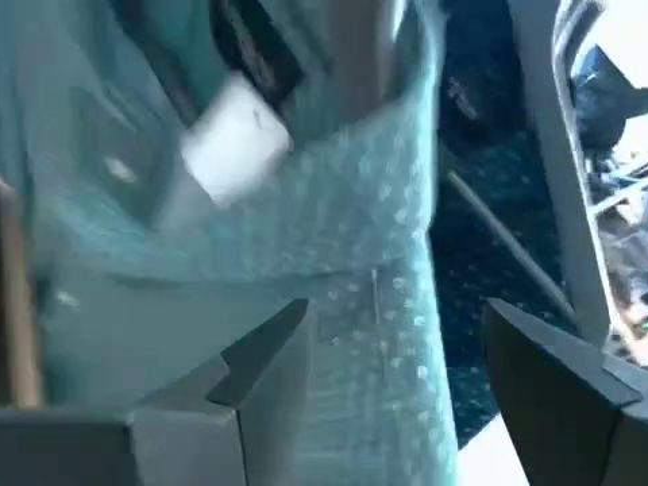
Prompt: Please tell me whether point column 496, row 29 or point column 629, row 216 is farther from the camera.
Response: point column 629, row 216

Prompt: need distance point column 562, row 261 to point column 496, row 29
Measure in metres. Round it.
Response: about 0.17 m

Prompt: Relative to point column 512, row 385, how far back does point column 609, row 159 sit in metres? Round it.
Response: about 2.84 m

